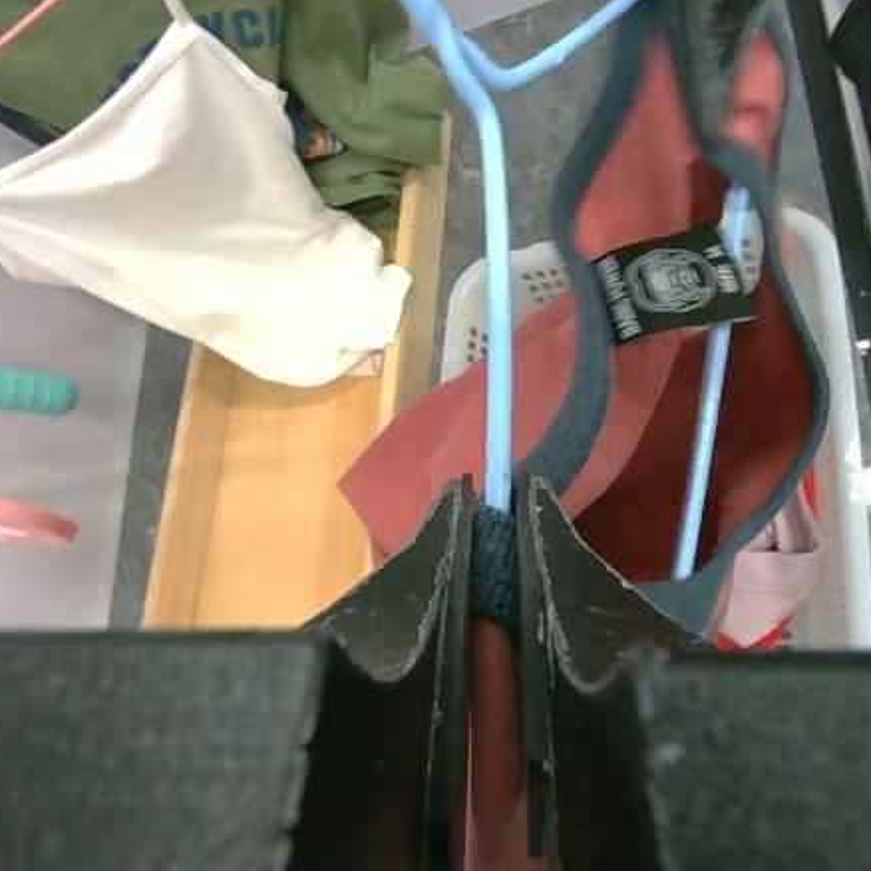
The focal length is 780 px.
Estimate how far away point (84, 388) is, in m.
0.791
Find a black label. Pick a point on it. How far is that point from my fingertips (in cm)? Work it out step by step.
Where the fingertips would meet: pixel (497, 493), depth: about 14.9 cm
Black label: pixel (675, 283), depth: about 23.6 cm
Ahead = object depth - fingertip depth = 23.6 - 14.9 = 8.7 cm
Right of the fingertips: about 5.3 cm
Down from the fingertips: about -5.3 cm
Total distance = sqrt(ahead^2 + right^2 + down^2) = sqrt(8.7^2 + 5.3^2 + (-5.3)^2) = 11.5 cm
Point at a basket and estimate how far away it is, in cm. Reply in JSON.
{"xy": [838, 613], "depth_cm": 43.2}
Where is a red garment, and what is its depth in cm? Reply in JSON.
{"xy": [657, 189], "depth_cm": 24.4}
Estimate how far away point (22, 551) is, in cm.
70.4
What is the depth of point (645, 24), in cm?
24.0
